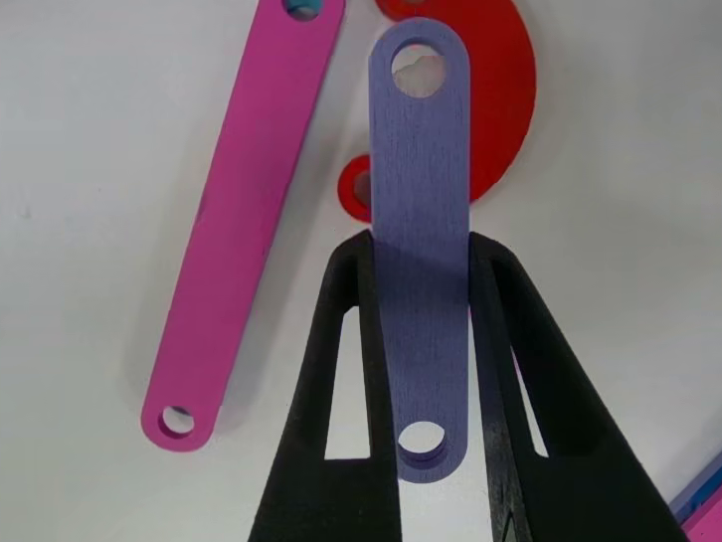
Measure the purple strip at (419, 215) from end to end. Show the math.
True size ≈ 8.9 cm
Endpoints: (419, 18), (419, 482)
Size in the image = 482 − 18 = 464 px
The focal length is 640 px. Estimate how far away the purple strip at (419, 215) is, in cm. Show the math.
Depth = focal length × true size ÷ size in the image = 640 × 8.9 ÷ 464 = 12.3 cm
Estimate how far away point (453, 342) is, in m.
0.125
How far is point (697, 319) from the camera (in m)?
0.178
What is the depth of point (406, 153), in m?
0.116
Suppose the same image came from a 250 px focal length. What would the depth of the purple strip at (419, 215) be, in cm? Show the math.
Depth = focal length × true size ÷ size in the image = 250 × 8.9 ÷ 464 = 4.8 cm
